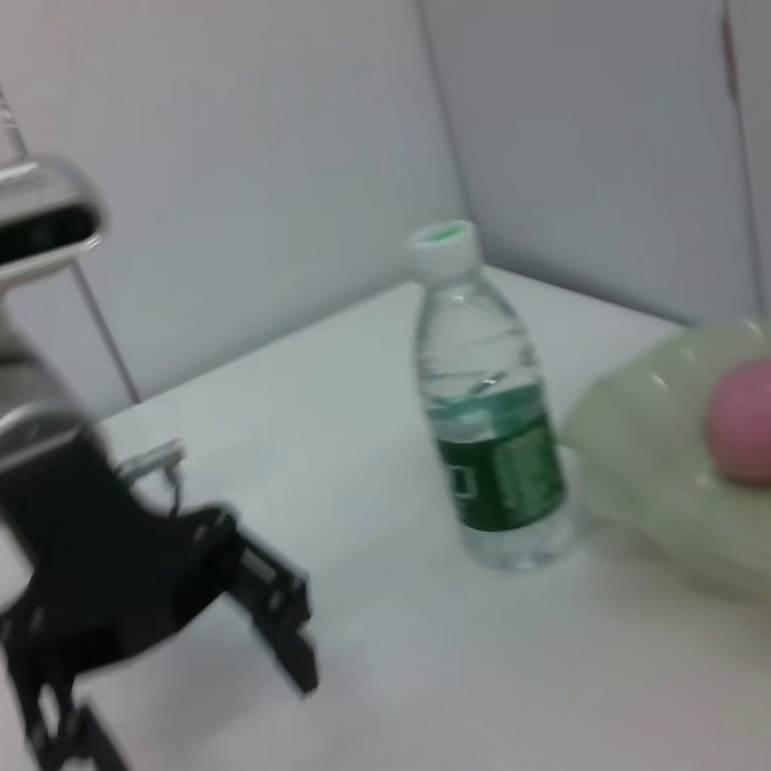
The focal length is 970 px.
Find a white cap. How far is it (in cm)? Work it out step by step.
Position in the image: (445, 249)
Opposite edges: (411, 260), (480, 243)
Size in pixels = √((480 - 411)² + (260 - 243)²) = 71 px
Real size ≈ 3.2 cm
Distance = focal length · real size / size in pixels = 970 · 3.2 / 71 = 43.7 cm
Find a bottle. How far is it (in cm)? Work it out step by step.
Position in the image: (481, 386)
Opposite edges: (440, 224), (526, 568)
Size in pixels = √((526 - 440)² + (568 - 224)²) = 355 px
Real size ≈ 18.1 cm
Distance = focal length · real size / size in pixels = 970 · 18.1 / 355 = 49.5 cm
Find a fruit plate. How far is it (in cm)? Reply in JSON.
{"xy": [670, 485], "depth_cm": 50.7}
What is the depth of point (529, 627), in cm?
46.1
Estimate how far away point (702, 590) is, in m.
0.45
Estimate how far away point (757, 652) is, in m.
0.41
